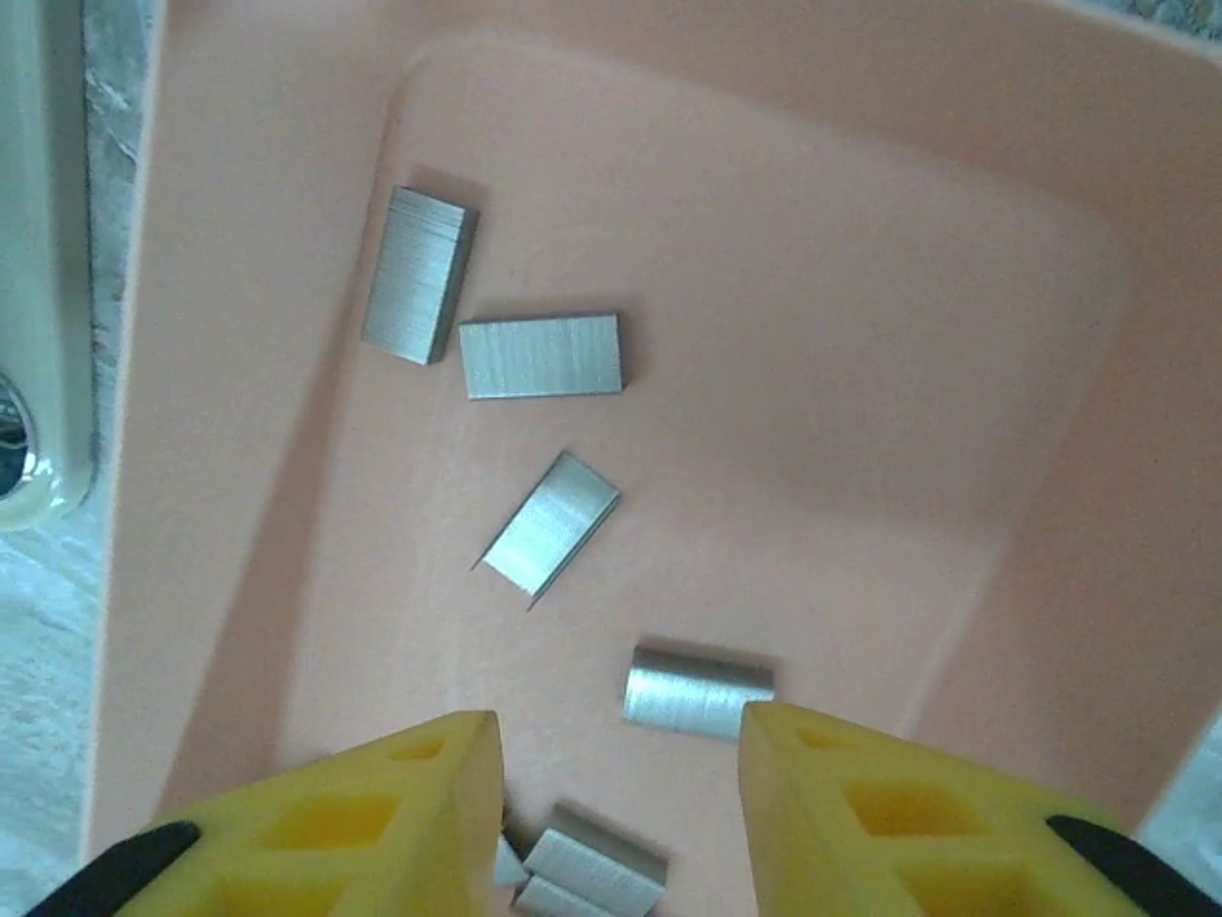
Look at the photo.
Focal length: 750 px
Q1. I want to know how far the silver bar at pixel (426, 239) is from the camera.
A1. I'd say 12 cm.

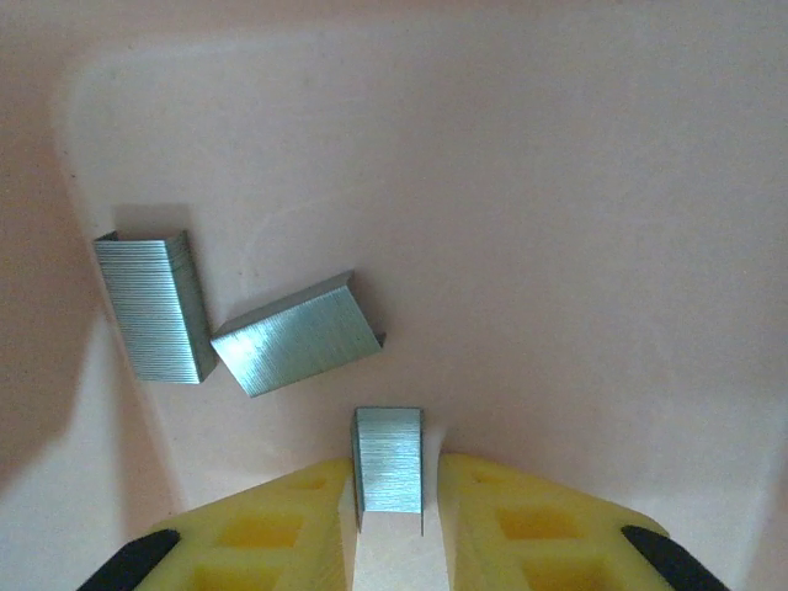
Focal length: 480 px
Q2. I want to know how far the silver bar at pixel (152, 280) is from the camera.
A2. I'd say 7 cm.

